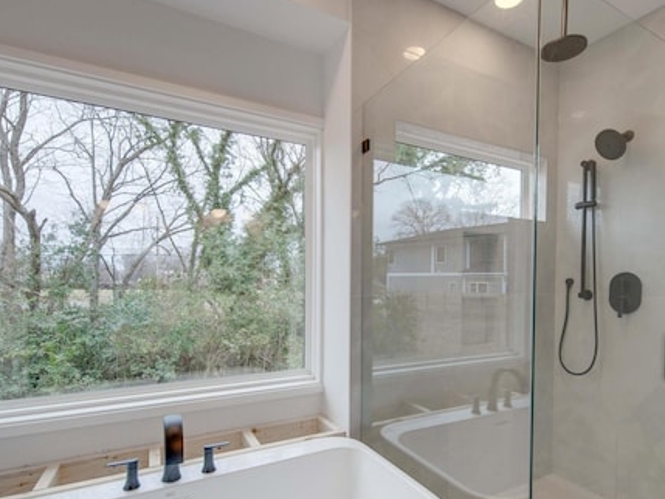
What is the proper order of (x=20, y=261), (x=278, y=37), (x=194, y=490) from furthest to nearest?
(x=278, y=37), (x=20, y=261), (x=194, y=490)

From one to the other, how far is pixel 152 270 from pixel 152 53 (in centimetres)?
100

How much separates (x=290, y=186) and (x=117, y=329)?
3.78 feet

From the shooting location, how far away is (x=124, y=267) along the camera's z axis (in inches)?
76.4

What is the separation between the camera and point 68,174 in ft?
6.25

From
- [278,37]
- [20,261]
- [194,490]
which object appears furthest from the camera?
[278,37]

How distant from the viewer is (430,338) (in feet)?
6.43

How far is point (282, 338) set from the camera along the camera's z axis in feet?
7.26

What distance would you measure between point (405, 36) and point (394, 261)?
1.20 metres

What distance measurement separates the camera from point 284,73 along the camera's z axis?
2244mm

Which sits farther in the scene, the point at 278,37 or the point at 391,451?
the point at 278,37

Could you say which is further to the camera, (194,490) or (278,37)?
(278,37)

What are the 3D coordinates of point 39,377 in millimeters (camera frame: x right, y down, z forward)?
(-1258, 571, 1754)

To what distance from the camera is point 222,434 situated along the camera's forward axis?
190 cm

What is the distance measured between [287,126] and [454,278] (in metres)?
1.23

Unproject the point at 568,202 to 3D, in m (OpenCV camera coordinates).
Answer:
(1.34, -0.26, 2.11)

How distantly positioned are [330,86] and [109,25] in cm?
102

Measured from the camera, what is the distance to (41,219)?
184cm

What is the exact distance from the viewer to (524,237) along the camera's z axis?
1.81 metres

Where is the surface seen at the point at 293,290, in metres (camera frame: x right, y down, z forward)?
(-0.21, 0.25, 2.26)

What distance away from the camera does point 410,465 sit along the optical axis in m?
1.82

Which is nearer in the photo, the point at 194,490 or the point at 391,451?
the point at 194,490

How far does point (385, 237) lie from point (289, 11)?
115 cm
